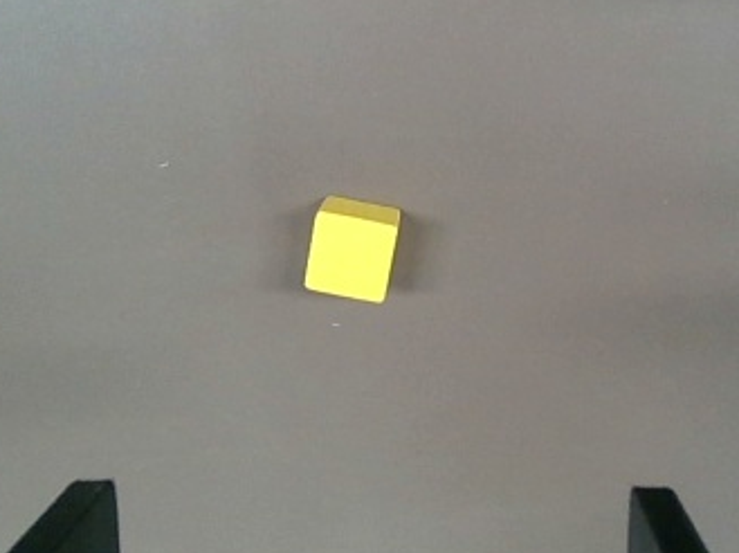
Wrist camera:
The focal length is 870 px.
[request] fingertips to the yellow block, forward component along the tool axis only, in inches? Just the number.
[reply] 14.2
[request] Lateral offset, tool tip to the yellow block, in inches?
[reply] left: 1.4
